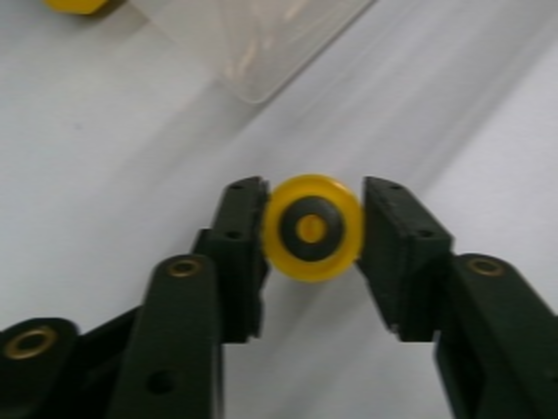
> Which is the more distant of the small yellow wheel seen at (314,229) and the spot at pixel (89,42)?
the spot at pixel (89,42)
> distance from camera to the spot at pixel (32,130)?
15.6 cm
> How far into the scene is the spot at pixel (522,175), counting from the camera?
13.8 cm
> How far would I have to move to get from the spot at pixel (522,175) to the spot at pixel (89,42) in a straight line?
18.5 cm
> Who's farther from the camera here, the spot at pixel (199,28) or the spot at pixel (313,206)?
the spot at pixel (199,28)
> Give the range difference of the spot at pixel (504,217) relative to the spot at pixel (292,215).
4.0 cm
